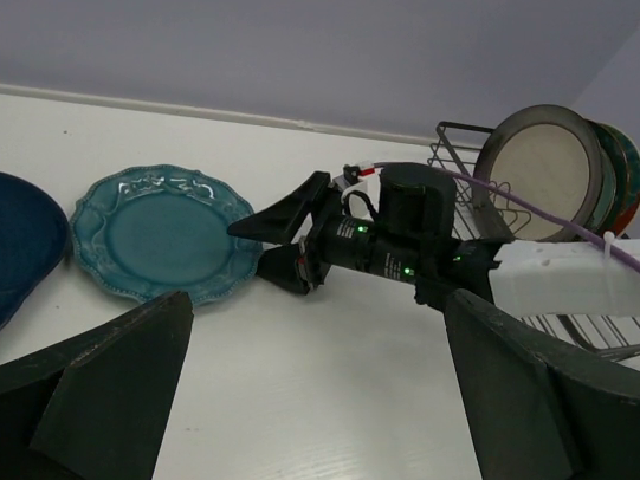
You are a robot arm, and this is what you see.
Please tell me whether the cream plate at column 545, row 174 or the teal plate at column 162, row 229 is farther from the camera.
cream plate
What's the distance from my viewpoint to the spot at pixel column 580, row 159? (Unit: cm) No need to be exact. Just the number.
62
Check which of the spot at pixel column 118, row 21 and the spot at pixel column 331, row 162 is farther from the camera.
spot at pixel column 331, row 162
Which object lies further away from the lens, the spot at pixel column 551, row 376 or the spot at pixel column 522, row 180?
spot at pixel column 522, row 180
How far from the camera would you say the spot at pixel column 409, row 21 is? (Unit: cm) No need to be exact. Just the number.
71
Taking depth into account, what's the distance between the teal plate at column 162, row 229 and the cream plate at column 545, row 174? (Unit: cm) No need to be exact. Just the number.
54
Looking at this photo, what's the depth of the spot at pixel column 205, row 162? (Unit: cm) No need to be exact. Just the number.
63
